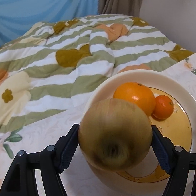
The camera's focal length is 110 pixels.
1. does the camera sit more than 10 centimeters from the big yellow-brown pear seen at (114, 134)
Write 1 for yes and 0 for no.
0
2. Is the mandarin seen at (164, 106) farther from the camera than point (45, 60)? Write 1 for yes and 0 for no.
0
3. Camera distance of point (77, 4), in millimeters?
893 millimeters
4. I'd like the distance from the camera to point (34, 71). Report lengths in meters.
0.460 meters
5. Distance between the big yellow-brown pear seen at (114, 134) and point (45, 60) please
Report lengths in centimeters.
53.8 centimeters
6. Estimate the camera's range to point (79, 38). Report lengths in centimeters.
60.9 centimeters
